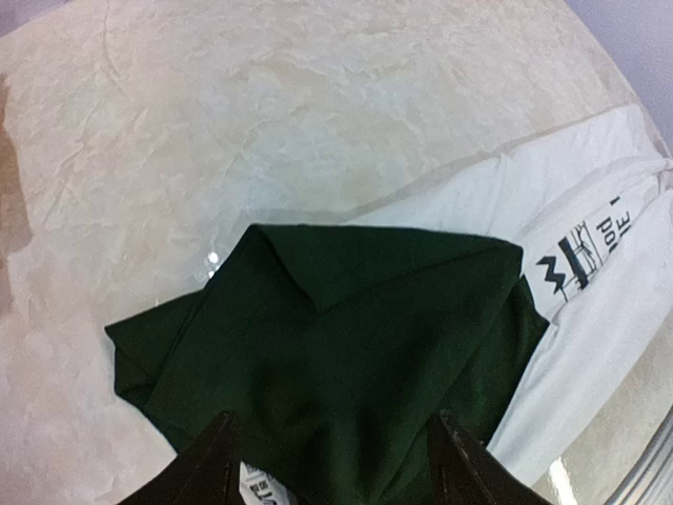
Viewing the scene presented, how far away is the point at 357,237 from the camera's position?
0.199 meters

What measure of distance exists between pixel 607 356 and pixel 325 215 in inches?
10.87

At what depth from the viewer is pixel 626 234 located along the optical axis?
291 millimetres

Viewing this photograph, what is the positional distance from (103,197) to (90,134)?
0.057m

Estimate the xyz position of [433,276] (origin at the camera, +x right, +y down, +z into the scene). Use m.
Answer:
(0.064, 0.019, 0.224)

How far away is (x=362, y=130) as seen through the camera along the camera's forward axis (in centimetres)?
26.0

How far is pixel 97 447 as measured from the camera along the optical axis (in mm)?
166

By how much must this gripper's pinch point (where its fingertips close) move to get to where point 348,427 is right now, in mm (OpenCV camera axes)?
(8, 53, 98)

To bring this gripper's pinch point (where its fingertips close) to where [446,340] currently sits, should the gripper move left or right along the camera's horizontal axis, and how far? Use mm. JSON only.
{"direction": "right", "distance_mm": 72}

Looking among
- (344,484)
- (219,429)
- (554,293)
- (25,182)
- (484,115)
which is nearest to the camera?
(219,429)

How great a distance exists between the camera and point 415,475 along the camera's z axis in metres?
0.192

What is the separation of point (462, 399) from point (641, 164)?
39.7cm

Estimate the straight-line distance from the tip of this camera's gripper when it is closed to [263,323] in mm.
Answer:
107

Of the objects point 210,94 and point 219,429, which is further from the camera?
point 210,94

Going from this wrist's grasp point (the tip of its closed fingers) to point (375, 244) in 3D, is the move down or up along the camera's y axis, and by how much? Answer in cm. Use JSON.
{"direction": "up", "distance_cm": 5.4}

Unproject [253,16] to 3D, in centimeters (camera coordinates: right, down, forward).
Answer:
(-7.3, -21.0, 27.5)

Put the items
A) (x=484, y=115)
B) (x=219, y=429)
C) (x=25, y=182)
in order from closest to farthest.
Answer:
1. (x=219, y=429)
2. (x=25, y=182)
3. (x=484, y=115)

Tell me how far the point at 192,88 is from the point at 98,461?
27.2cm

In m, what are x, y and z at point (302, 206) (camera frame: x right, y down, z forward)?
(-0.021, -0.026, 0.235)

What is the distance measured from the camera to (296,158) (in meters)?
0.243

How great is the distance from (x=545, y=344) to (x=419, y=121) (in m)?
0.201

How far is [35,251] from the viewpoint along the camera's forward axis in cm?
18.8

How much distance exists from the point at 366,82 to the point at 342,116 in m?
0.045

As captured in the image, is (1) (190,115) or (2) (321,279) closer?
(2) (321,279)

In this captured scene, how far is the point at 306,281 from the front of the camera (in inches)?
7.35

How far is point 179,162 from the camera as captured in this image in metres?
0.226

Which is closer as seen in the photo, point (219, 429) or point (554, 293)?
point (219, 429)
